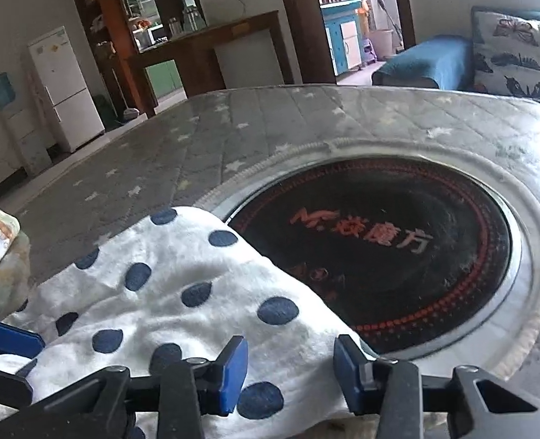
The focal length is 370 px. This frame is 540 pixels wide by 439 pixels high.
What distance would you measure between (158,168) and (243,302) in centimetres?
33.4

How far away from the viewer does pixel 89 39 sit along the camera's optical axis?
3751 millimetres

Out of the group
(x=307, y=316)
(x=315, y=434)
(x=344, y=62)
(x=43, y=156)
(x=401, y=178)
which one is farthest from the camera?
(x=43, y=156)

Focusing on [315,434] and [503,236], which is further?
[503,236]

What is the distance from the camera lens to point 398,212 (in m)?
0.273

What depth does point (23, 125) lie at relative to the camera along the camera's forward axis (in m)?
3.426

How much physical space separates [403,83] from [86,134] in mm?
3658

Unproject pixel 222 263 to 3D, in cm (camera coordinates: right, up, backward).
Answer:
(-2.9, -2.6, -22.0)

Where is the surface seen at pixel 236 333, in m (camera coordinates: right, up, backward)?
(-0.017, -0.056, -0.176)

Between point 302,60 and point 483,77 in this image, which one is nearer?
point 483,77

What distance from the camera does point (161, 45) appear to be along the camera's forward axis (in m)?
1.992

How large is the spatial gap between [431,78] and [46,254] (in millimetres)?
1173

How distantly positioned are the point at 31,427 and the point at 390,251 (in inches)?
8.99

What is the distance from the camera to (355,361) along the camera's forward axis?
0.101m

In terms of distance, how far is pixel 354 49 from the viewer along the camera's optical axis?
3.130 meters

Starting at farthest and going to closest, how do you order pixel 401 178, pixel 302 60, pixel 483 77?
pixel 302 60
pixel 483 77
pixel 401 178

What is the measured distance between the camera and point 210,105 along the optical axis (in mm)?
689

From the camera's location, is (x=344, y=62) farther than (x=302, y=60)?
Yes

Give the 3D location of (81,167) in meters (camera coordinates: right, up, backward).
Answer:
(-0.349, 0.102, -0.617)

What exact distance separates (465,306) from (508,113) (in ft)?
1.058

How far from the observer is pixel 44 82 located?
10.601 feet

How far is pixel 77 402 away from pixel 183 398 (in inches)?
1.02

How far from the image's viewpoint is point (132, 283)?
8.66 inches
